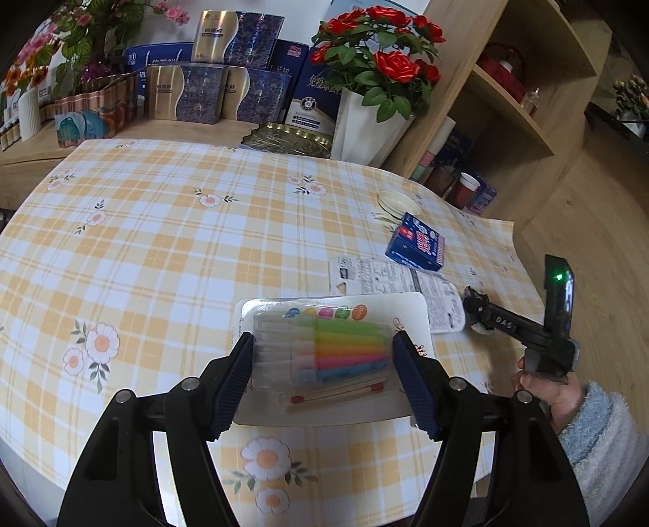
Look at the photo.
Q: what depth is pixel 267,259 at
A: 27.7 cm.
Q: Does pixel 404,370 appear deeper in the image than pixel 461,318? True or false?
A: False.
Q: distance camera the worktop at 162,243
A: 23.8 cm.
Q: Measure the worktop at 162,243 to pixel 267,259, straight line.
A: 12.5 cm.
